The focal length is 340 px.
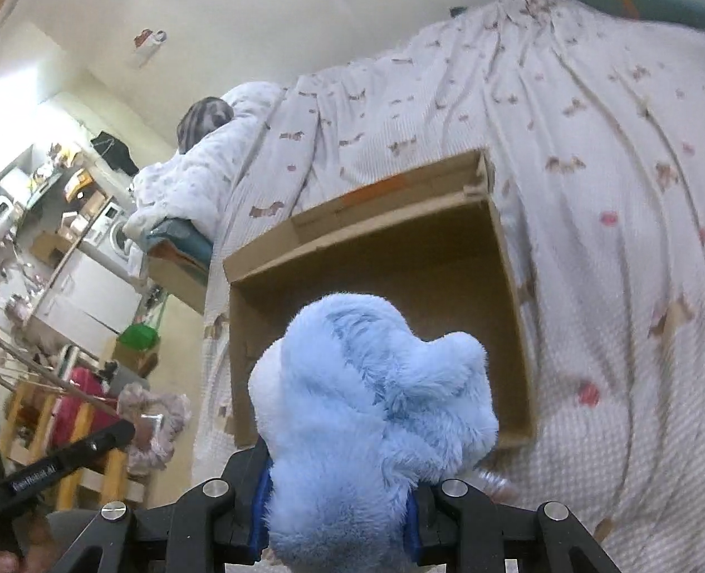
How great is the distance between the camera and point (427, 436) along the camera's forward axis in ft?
0.275

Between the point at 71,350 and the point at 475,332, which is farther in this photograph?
the point at 71,350

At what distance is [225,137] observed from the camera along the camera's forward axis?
0.903 metres

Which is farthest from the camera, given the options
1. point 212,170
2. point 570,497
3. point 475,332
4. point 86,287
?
point 86,287

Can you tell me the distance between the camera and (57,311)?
182.1cm

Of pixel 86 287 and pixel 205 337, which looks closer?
pixel 205 337

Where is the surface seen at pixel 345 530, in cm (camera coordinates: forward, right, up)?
(7.0, -0.1, -6.0)

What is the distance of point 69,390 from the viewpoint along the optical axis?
1112 millimetres

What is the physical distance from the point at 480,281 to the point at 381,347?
0.894 ft

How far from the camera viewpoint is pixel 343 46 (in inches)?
54.59

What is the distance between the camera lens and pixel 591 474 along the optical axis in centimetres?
18.8

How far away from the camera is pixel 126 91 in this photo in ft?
4.543

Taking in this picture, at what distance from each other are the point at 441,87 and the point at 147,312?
102.81 inches

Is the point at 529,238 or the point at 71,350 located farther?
the point at 71,350

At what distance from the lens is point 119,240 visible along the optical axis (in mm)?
2494

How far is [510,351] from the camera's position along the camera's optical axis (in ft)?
0.977

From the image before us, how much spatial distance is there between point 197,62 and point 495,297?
6.018 feet

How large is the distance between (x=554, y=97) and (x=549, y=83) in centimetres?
7.3

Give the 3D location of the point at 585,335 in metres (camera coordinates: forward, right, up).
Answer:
(0.275, 0.227, -0.038)

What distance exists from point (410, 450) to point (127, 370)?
208.8 cm

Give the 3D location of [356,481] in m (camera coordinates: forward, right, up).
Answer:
(0.075, 0.001, -0.048)

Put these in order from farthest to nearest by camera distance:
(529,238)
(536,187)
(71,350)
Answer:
(71,350)
(536,187)
(529,238)

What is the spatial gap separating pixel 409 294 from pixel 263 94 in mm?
1169
